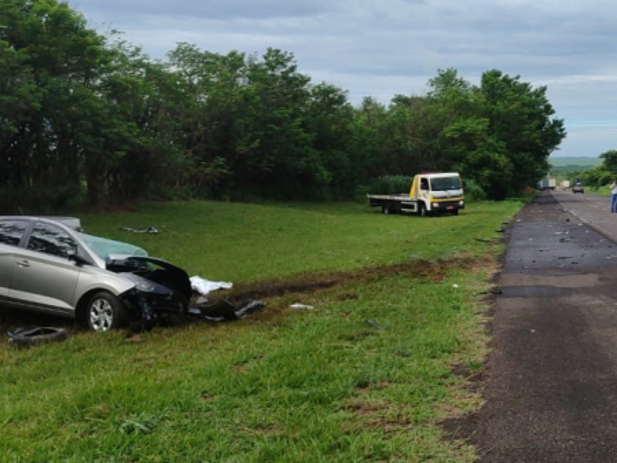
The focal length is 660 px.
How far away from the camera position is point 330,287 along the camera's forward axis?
38.8 ft

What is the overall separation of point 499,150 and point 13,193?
4578 cm

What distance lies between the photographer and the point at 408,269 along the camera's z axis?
1375 centimetres

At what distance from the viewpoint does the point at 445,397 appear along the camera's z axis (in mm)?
5460

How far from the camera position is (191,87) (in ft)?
121

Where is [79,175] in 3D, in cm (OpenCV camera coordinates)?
(-884, -217, 2593)

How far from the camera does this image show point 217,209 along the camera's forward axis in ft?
102

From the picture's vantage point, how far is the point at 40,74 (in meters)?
21.3

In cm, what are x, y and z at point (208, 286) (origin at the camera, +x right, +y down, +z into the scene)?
(-174, 95, 1157)

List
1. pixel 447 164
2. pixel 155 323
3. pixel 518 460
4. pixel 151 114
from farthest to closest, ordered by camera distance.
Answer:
pixel 447 164, pixel 151 114, pixel 155 323, pixel 518 460

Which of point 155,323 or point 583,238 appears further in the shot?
point 583,238

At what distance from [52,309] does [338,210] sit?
31243 mm

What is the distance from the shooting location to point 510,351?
22.6 feet

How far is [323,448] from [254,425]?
71cm

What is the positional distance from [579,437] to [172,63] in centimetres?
3497

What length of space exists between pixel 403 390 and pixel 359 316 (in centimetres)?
327

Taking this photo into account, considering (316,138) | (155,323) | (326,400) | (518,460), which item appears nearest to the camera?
(518,460)

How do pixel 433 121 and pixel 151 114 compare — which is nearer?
pixel 151 114

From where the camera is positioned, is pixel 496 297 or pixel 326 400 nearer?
pixel 326 400

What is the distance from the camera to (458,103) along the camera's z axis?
59.8m

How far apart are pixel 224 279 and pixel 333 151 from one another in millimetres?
32883

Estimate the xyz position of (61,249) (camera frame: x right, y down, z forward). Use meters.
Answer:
(-3.43, 0.25, 9.33)

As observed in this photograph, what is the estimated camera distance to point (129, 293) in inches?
342
